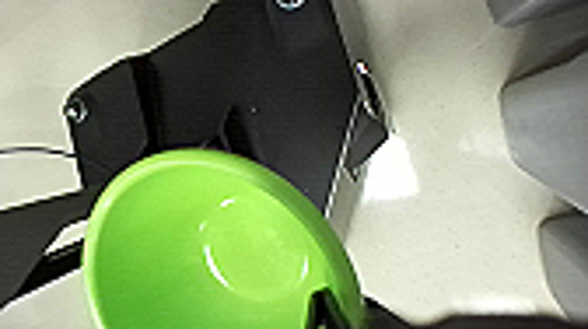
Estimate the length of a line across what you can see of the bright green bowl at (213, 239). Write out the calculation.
Physical size ≈ 11.2 cm
Edges: (85, 239), (337, 239)
Size in the image = 337 − 85 = 252 px
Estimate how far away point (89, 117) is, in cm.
69.1
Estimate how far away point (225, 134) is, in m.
0.532
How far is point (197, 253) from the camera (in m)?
0.176
